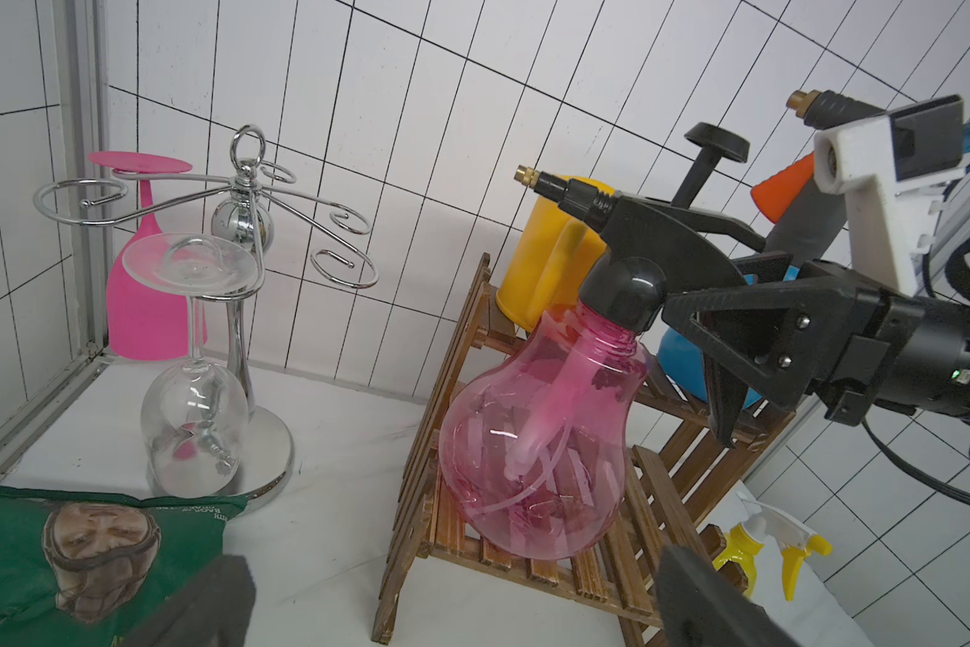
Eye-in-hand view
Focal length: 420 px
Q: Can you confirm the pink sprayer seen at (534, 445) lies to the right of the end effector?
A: yes
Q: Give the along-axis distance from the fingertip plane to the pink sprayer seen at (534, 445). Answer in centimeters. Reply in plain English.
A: 15.6 cm.
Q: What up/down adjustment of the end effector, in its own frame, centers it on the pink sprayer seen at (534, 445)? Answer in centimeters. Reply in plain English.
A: It's 10.2 cm down.
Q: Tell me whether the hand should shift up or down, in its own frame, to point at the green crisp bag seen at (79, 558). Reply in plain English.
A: Move down.
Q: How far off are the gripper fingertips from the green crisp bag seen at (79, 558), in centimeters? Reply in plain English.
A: It's 33.6 cm.
